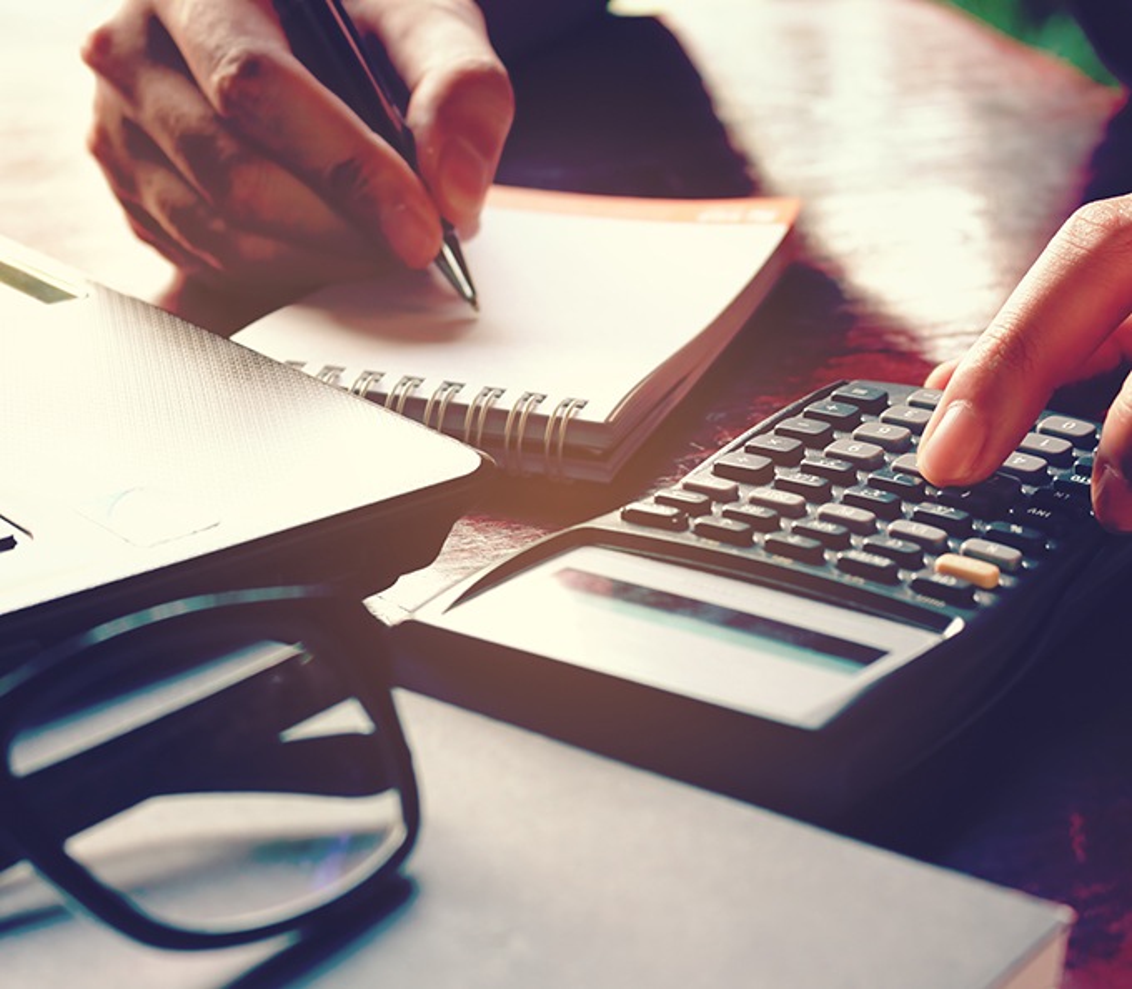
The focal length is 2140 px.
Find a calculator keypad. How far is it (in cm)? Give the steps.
Pixel: (881, 498)
Edges: (625, 508), (1087, 505)
Apparent size = sqrt((1087 - 625)^2 + (508 - 505)^2) = 462 px
True size ≈ 7.8 cm
Depth = focal length * true size / apparent size = 2140 * 7.8 / 462 = 36.1 cm
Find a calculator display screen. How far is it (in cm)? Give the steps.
Pixel: (690, 633)
Edges: (463, 596), (936, 643)
Apparent size = sqrt((936 - 463)^2 + (643 - 596)^2) = 475 px
True size ≈ 7.2 cm
Depth = focal length * true size / apparent size = 2140 * 7.2 / 475 = 32.4 cm
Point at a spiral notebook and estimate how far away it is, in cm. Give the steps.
Pixel: (548, 322)
Edges: (238, 342), (783, 267)
Apparent size = sqrt((783 - 238)^2 + (342 - 267)^2) = 550 px
True size ≈ 12.0 cm
Depth = focal length * true size / apparent size = 2140 * 12.0 / 550 = 46.7 cm
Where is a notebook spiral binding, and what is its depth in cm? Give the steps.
Pixel: (471, 415)
Edges: (288, 362), (565, 442)
Apparent size = sqrt((565 - 288)^2 + (442 - 362)^2) = 288 px
True size ≈ 5.6 cm
Depth = focal length * true size / apparent size = 2140 * 5.6 / 288 = 41.6 cm
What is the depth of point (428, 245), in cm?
49.4
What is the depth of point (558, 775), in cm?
29.4
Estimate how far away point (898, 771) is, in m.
0.306
